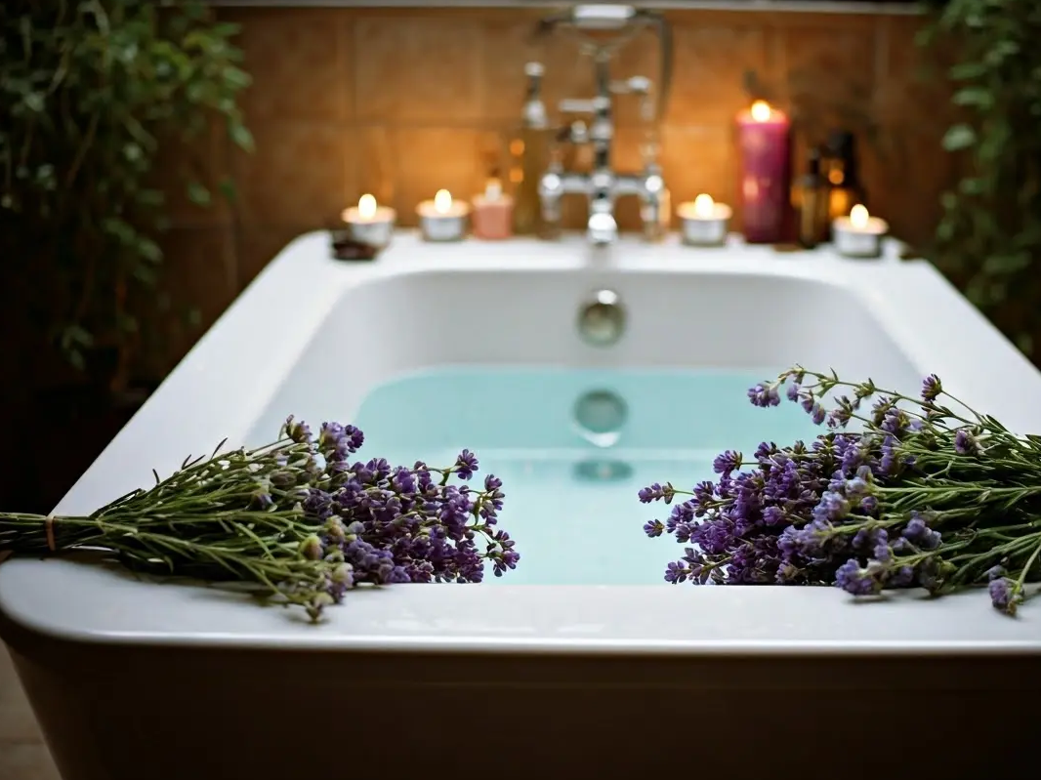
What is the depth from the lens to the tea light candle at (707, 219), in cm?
270.3
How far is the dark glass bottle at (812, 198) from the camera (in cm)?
267.2
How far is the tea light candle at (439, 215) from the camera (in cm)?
269.3
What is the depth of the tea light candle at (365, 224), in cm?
261.1
